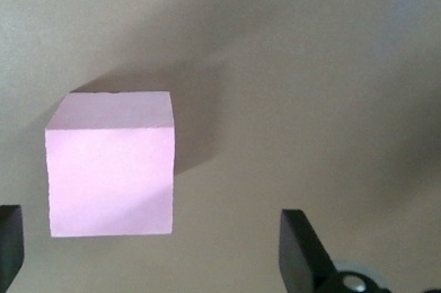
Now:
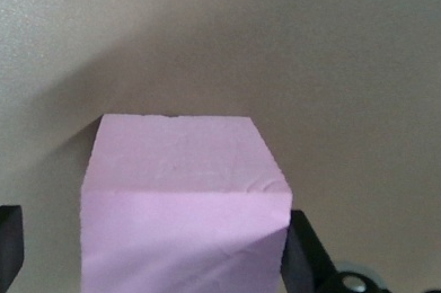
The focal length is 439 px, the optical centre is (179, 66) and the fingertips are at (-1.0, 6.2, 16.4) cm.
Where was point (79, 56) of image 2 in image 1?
[49, 54]
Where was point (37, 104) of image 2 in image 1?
[23, 88]
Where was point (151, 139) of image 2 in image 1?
[96, 104]
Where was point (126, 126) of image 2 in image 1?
[82, 98]
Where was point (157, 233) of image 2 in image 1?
[93, 155]
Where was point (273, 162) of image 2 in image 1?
[171, 113]
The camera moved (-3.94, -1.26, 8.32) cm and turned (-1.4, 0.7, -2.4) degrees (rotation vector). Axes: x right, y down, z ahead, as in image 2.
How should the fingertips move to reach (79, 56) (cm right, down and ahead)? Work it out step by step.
Match in image 1: (49, 54)
Lens distortion: small
With the camera's turn undone = (49, 54) rotated by (1.4, -0.7, 2.4) degrees = (44, 38)
Shift in x = 44 − 79 = -35 px
Pixels from centre = 44 − 179 = -135 px
Depth = (focal length × move right − pixels from centre × move ahead) ÷ shift = (439 × (-3.94) − (-135) × 8.32) ÷ (-35) = (-1729.66 − (-1123.2)) ÷ (-35) = -606.46 ÷ (-35) = 17.3 cm
Right of the camera = (x − centre x) × depth ÷ focal length = (79 − 179) × 17.3 ÷ 439 = -3.9 cm
Down from the camera = (y − centre y) × depth ÷ focal length = (56 − 66) × 17.3 ÷ 439 = -0.4 cm
From the fingertips = (right, down, depth) − fingertips = (-3.9, -0.4, 17.3) − (-1.0, 6.2, 16.4) = (-2.9, -6.6, 0.9) cm
Between the fingers? no
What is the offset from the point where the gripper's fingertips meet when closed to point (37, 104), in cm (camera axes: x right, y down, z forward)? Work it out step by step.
Match in image 1: (23, 88)
Lens distortion: small
With the camera's turn undone = (23, 88) rotated by (1.4, -0.7, 2.4) degrees = (16, 71)
Shift in y = 71 − 104 = -33 px
Pixels from centre = 71 − 66 = 5 px
Depth = (focal length × move down − pixels from centre × move ahead) ÷ shift = (439 × (-1.26) − 5 × 8.32) ÷ (-33) = (-553.14 − 41.6) ÷ (-33) = -594.74 ÷ (-33) = 18.0 cm
Right of the camera = (x − centre x) × depth ÷ focal length = (37 − 179) × 18.0 ÷ 439 = -5.8 cm
Down from the camera = (y − centre y) × depth ÷ focal length = (104 − 66) × 18.0 ÷ 439 = 1.6 cm
From the fingertips = (right, down, depth) − fingertips = (-5.8, 1.6, 18.0) − (-1.0, 6.2, 16.4) = (-4.8, -4.6, 1.6) cm
Between the fingers? no
